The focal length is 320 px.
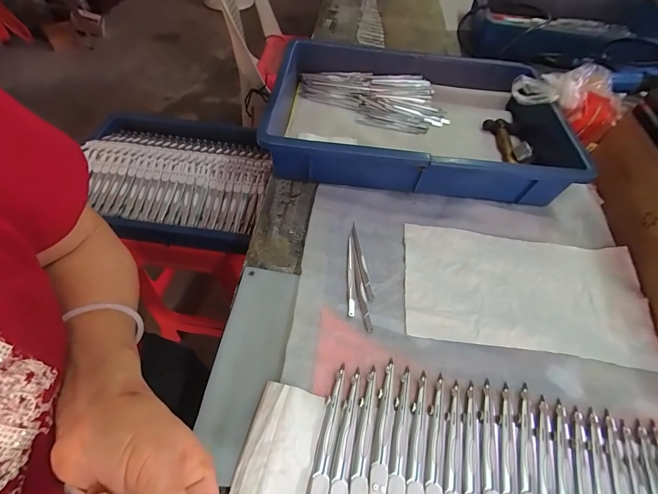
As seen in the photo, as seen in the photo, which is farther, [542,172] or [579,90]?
[579,90]

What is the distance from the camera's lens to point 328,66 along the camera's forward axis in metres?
0.573

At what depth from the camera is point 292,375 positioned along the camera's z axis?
292 mm

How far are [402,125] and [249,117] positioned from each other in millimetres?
739

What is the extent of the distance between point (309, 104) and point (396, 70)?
0.163 metres

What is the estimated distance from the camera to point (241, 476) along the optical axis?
0.815 ft

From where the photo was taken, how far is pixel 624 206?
0.415 m

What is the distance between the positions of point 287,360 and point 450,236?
258 millimetres

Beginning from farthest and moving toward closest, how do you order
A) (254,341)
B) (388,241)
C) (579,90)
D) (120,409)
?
1. (579,90)
2. (388,241)
3. (254,341)
4. (120,409)

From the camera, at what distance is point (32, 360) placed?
0.627ft

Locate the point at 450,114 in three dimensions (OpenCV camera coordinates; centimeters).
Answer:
(21.2, -23.1, 54.9)

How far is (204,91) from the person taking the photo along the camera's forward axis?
1694 mm

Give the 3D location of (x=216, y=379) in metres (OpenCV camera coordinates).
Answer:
(-0.104, 0.122, 0.291)

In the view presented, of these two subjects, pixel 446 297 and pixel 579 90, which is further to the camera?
pixel 579 90

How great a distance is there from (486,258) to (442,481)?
252 millimetres

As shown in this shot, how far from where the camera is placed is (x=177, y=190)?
0.569 m

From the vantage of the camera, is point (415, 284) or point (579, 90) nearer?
point (415, 284)

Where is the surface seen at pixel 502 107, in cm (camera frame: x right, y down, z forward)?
(31.8, -25.5, 57.7)

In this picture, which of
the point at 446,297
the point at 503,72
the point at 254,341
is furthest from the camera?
the point at 503,72

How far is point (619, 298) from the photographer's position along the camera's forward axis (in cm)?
37.3

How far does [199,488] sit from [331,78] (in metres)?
0.590

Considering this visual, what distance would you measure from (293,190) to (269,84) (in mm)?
738

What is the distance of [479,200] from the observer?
0.451 m
